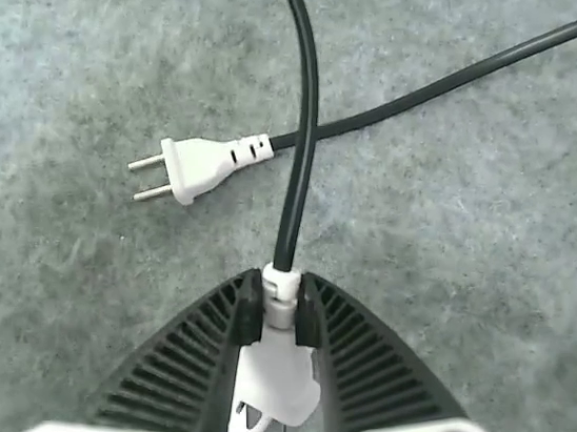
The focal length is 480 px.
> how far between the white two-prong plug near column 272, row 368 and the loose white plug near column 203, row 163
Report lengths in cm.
approx 8.7 cm
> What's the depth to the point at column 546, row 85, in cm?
I'd say 19.8 cm.
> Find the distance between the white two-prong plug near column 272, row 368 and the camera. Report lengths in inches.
Looks like 5.4 in.
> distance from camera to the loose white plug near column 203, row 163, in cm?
It's about 18.8 cm away.
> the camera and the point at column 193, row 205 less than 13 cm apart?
No.
